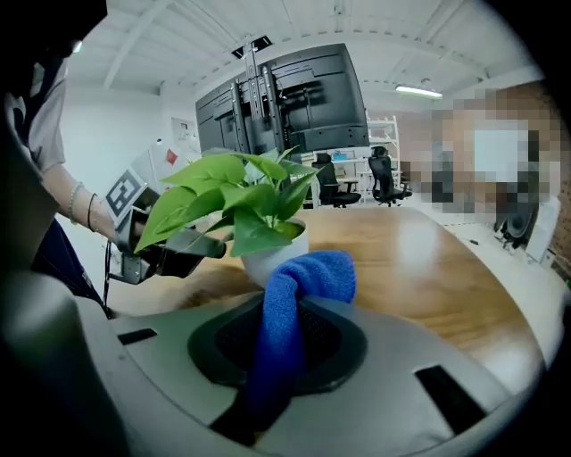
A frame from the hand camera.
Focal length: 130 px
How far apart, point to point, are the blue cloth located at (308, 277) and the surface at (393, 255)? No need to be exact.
around 19 cm
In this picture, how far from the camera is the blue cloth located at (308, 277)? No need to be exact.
around 10 cm
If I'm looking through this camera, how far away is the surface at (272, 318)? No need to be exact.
around 8 cm
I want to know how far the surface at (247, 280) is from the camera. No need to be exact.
around 21 cm
